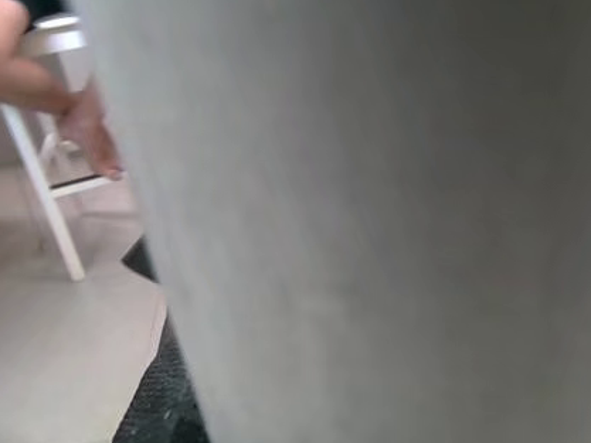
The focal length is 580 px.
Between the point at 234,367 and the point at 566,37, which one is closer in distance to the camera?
the point at 566,37

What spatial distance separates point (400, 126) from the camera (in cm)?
4.3

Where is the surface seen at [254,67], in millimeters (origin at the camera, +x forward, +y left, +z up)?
(45, 3, 12)

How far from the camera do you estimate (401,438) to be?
0.192 feet

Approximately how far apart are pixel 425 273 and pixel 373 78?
0.017 meters

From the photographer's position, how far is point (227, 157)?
0.050m

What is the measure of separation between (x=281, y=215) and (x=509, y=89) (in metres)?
0.022

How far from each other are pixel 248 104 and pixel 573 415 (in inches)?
1.71

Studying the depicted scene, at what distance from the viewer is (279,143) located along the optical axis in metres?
0.047

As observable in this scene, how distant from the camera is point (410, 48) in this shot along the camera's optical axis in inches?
1.60

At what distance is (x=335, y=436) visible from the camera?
61 mm

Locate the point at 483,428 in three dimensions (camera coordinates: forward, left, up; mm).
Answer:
(57, -19, -20)

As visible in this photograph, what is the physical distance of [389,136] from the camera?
0.144 ft

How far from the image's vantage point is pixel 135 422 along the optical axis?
0.067 metres

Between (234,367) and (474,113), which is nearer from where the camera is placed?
(474,113)

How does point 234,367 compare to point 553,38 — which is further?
point 234,367

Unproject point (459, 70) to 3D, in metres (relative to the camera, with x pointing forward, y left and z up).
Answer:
(0.041, -0.012, 0.011)

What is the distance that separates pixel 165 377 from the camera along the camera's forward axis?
71 mm
